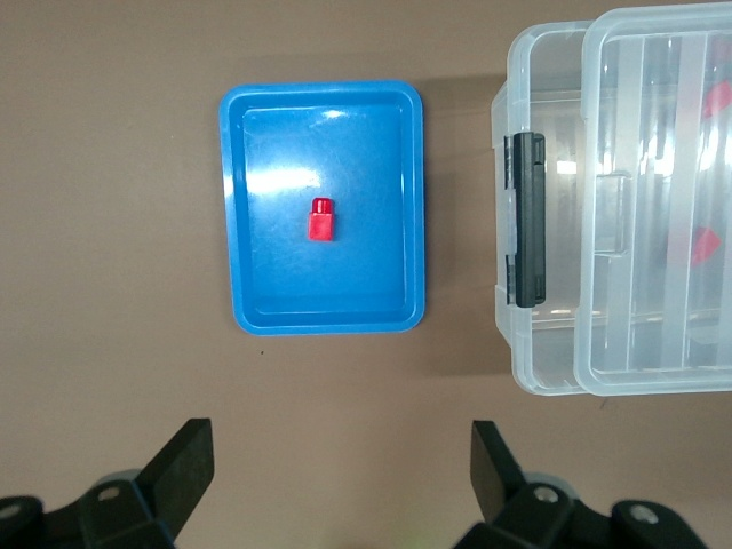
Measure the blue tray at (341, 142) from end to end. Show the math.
Real span ≈ 32.9 cm
Edges: (320, 84), (327, 333)
Apparent span = √((327 − 320)² + (333 − 84)²) = 249 px
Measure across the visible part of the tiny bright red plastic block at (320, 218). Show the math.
Real span ≈ 5.7 cm
Edges: (320, 198), (320, 240)
Apparent span = 240 − 198 = 42 px
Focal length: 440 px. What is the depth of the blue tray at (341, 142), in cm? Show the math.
Distance = focal length × real span ÷ apparent span = 440 × 32.9 ÷ 249 = 58.1 cm
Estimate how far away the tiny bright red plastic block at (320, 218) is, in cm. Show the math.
Distance = focal length × real span ÷ apparent span = 440 × 5.7 ÷ 42 = 59.7 cm
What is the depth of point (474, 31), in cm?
58.1
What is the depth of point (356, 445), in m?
0.673
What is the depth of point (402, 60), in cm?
58.6
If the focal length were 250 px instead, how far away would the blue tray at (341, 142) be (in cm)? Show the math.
Distance = focal length × real span ÷ apparent span = 250 × 32.9 ÷ 249 = 33.0 cm
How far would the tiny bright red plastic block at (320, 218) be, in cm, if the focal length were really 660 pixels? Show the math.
Distance = focal length × real span ÷ apparent span = 660 × 5.7 ÷ 42 = 89.6 cm
